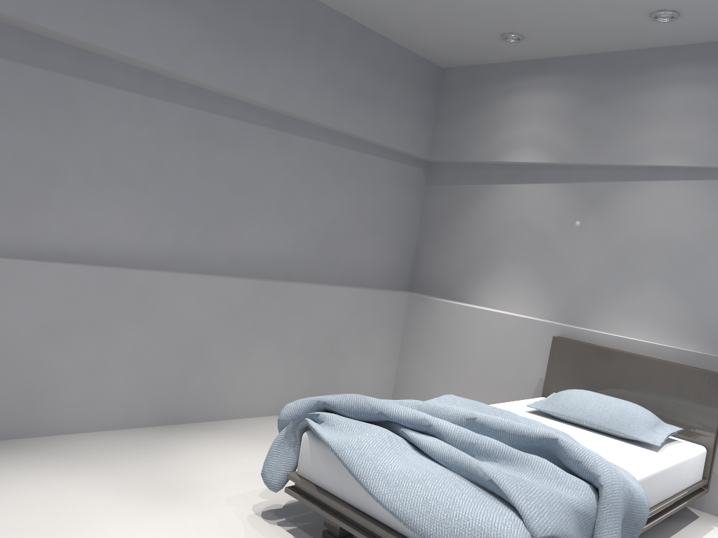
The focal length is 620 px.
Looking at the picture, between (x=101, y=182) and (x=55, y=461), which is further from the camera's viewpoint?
(x=101, y=182)

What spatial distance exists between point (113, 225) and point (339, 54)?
6.23 ft

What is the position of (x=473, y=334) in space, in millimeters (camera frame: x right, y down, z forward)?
(839, 480, 4550)

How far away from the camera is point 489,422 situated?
2.63m

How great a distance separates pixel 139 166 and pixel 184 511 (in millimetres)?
1866

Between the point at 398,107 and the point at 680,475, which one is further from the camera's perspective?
the point at 398,107

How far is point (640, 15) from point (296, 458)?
3047 millimetres

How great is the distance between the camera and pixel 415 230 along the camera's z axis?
5222 millimetres

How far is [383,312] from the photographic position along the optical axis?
15.6ft

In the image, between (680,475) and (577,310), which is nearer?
(680,475)

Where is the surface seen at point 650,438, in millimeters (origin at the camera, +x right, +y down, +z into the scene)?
(1488, 865, 3177)

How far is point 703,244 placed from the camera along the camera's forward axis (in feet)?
12.2

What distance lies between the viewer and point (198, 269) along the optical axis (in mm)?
3816

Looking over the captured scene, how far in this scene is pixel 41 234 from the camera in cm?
315

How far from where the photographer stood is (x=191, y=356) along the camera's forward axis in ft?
12.2

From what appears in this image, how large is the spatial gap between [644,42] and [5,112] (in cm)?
366

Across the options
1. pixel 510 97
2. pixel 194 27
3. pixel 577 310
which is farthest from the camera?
pixel 510 97

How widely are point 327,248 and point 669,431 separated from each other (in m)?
2.47

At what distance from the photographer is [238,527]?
8.38ft

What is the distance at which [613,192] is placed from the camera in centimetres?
412

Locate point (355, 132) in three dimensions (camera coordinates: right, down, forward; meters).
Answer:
(-0.03, -0.97, 4.43)

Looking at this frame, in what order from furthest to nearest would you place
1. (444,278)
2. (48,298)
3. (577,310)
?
1. (444,278)
2. (577,310)
3. (48,298)

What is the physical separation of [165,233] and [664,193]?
3.07m
